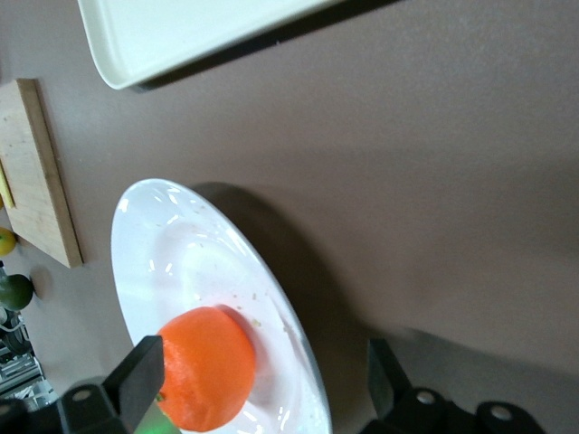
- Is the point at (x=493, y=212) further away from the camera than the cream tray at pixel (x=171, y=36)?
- No
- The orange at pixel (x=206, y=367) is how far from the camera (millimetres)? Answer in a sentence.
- The range from the camera to the orange at pixel (x=206, y=367) is 193 mm.
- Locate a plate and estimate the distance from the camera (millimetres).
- (x=171, y=262), 248 mm
